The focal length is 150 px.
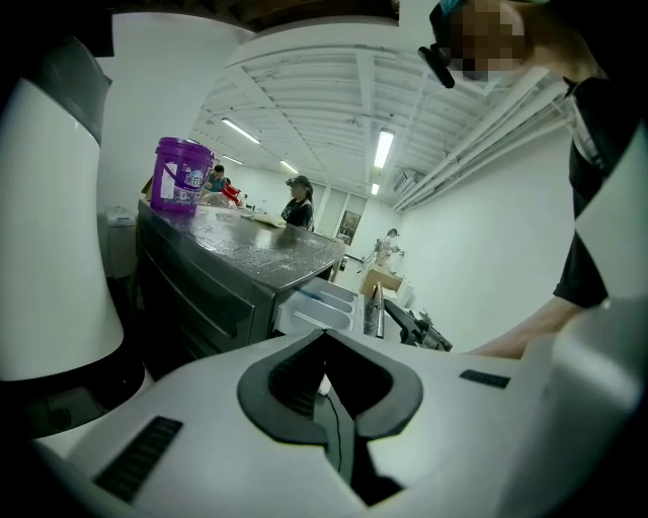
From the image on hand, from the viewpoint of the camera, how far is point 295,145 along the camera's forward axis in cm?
349.5

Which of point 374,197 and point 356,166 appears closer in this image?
point 356,166

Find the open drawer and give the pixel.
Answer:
(322,303)

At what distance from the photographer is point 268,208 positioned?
470.2 centimetres

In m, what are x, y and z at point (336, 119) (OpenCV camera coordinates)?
(0.235, -2.346, 2.075)

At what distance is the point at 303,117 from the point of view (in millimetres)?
2235

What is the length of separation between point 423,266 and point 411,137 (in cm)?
217.4

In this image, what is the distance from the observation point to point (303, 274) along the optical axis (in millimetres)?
220

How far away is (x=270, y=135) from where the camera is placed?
3185mm

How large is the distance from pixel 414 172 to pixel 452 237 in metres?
1.787

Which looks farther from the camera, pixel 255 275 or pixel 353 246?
pixel 353 246

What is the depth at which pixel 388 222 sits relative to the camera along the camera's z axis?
14.262 feet

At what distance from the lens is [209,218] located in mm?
338

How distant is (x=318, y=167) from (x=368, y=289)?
3881mm

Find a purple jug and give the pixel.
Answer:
(182, 173)

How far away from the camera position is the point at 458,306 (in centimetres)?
127.8

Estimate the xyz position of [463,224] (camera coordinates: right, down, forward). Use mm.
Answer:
(1918, -458, 1634)

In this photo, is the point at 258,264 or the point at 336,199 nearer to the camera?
the point at 258,264

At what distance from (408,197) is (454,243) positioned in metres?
2.265
